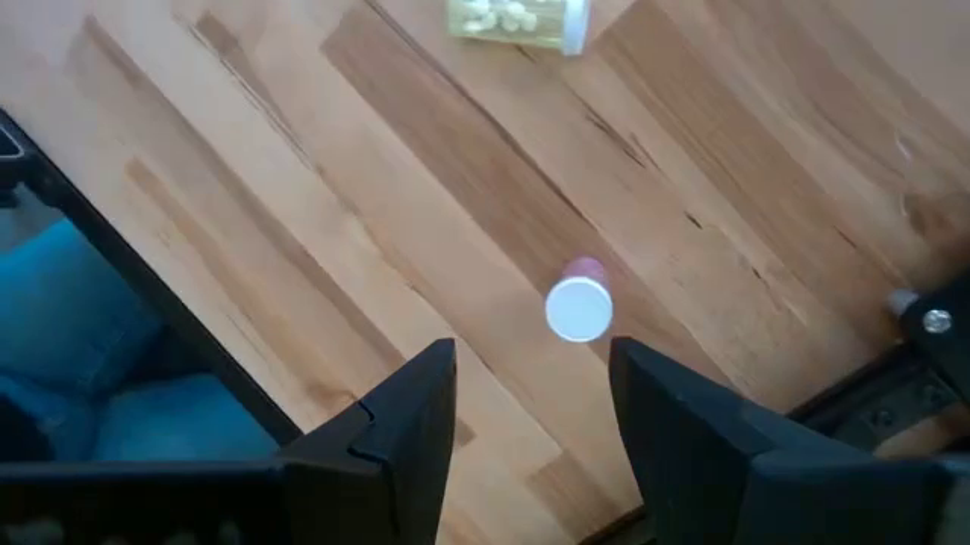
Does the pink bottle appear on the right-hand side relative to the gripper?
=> yes
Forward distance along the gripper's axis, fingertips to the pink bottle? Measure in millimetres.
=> 86 millimeters
